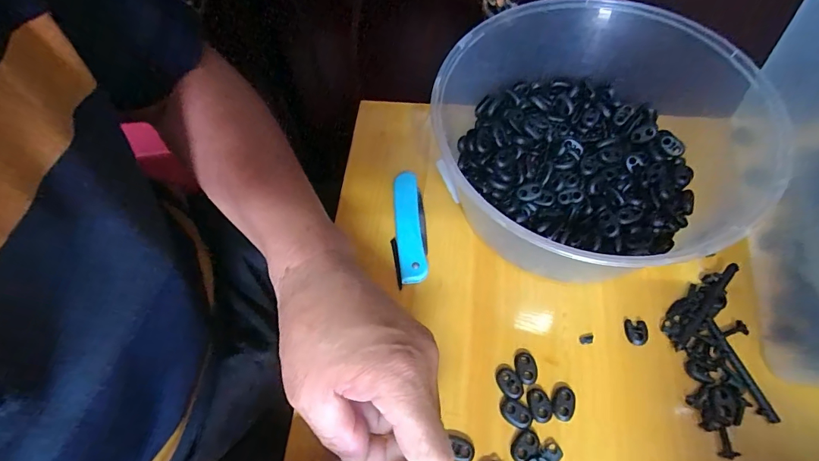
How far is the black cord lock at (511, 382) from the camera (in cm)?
30.0
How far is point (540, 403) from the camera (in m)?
0.29
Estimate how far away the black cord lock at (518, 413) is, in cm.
29.2
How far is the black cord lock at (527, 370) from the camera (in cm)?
30.5
